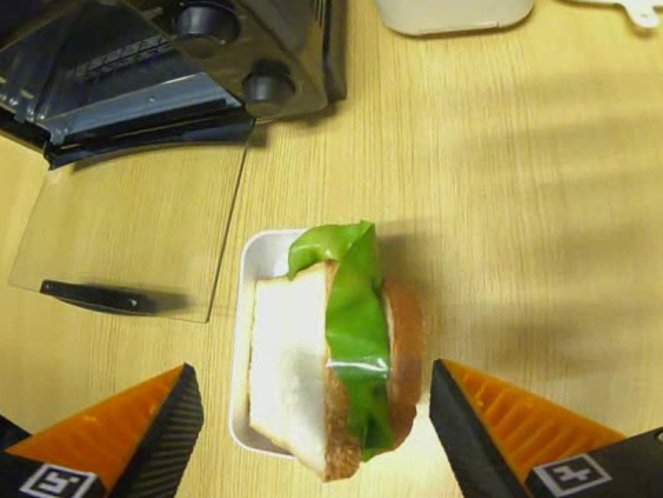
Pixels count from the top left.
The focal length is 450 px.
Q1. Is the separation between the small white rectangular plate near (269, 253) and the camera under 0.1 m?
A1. Nope.

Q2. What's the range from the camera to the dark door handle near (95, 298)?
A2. 0.310 m.

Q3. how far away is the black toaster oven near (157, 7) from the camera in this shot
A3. 0.198 m.

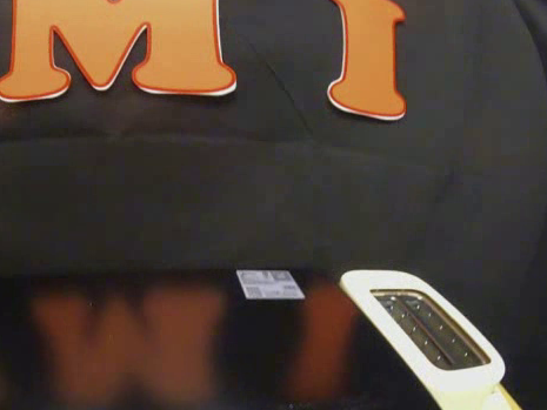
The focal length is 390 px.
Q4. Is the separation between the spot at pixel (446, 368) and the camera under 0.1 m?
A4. Nope.

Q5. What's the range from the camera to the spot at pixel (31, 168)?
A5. 0.502 m.

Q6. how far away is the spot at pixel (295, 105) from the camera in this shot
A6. 0.602 m.

